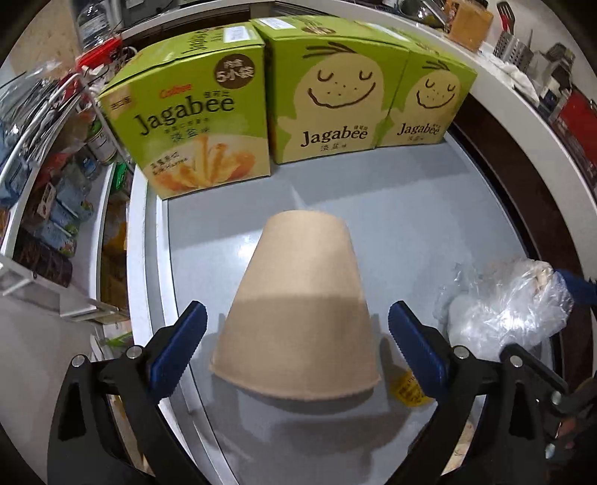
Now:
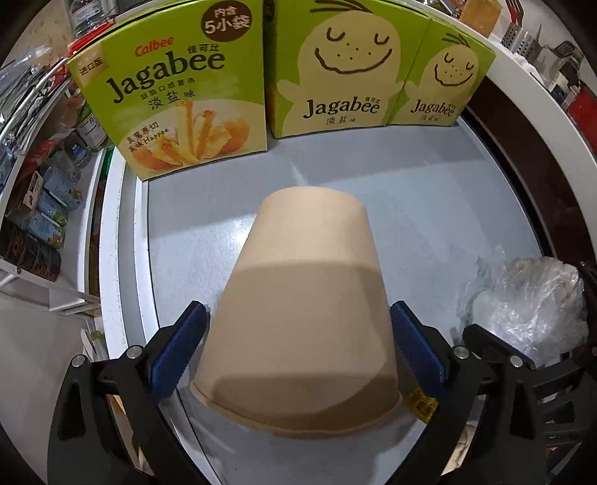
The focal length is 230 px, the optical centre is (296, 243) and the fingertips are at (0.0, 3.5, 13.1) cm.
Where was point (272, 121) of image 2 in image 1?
[274, 150]
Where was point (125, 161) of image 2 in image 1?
[148, 182]
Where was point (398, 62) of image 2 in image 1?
[382, 93]
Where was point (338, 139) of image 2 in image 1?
[332, 163]
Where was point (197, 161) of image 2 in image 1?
[211, 184]
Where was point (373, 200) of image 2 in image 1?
[359, 216]
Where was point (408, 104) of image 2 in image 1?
[394, 128]
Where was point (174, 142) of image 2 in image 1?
[191, 168]
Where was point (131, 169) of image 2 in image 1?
[152, 190]
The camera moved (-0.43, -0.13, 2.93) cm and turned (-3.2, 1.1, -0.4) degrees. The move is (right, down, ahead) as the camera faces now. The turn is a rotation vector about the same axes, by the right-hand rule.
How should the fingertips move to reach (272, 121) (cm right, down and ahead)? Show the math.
In image 1: (274, 150)
Lens distortion: too large to triangulate
Estimated depth ≈ 14.9 cm
Right of the camera ≈ -1.7 cm
Down from the camera ≈ -8.8 cm
From the fingertips = (right, down, depth) − fingertips = (-1.7, -8.8, 14.9) − (0.0, 3.5, 13.1) = (-1.7, -12.3, 1.8) cm
Is that point where the fingertips would close? no
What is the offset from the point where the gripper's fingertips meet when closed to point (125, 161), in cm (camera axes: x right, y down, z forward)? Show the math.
In image 1: (148, 182)
Lens distortion: too large to triangulate
Estimated depth ≈ 12.9 cm
Right of the camera ≈ -12.8 cm
Down from the camera ≈ -6.1 cm
From the fingertips = (right, down, depth) − fingertips = (-12.8, -6.1, 12.9) − (0.0, 3.5, 13.1) = (-12.8, -9.6, -0.2) cm
Is that point where the fingertips would close? no
